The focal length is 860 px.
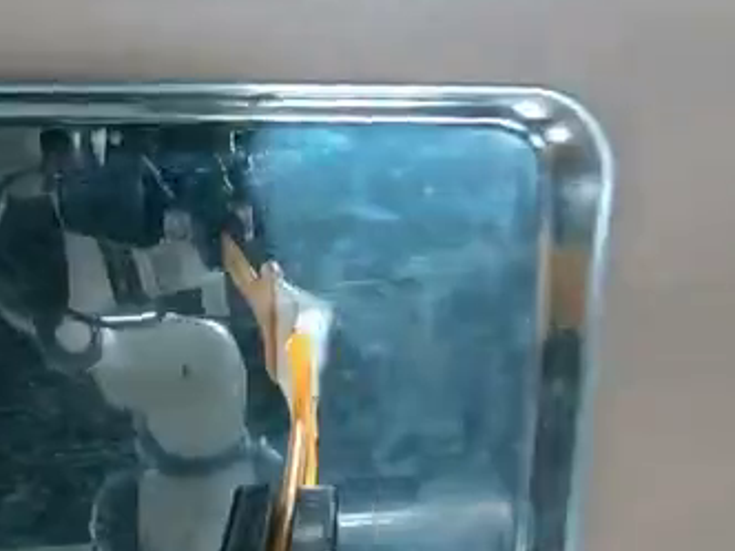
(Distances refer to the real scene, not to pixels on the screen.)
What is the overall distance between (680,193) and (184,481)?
0.617ft

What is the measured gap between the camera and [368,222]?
266mm

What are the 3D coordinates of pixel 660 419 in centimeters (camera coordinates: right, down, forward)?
(10.3, 5.0, 30.8)

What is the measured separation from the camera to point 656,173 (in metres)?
0.283

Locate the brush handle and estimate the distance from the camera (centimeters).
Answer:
[293, 397], 19.9 centimeters

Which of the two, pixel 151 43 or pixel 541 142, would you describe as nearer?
pixel 151 43

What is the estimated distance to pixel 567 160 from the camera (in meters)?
0.265

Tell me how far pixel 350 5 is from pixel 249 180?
6.0 centimetres

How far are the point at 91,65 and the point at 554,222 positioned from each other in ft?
0.492

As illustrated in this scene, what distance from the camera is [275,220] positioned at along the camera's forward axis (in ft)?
0.855

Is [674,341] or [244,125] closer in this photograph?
[244,125]

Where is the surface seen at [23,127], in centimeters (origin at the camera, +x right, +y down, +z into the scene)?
(-9.8, -4.2, 23.8)

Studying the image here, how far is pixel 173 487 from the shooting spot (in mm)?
278

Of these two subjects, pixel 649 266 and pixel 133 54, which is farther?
pixel 649 266

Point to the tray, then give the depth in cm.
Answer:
[581, 264], 28.5 cm

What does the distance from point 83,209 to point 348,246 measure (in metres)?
0.081

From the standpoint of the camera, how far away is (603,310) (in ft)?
0.959

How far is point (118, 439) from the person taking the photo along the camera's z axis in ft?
0.885

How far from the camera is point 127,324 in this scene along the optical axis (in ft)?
0.854
